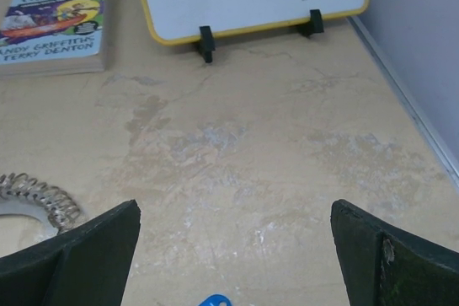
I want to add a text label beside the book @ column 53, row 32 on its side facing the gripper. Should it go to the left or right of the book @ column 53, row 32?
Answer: right
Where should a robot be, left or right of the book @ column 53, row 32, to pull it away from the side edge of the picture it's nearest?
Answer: right
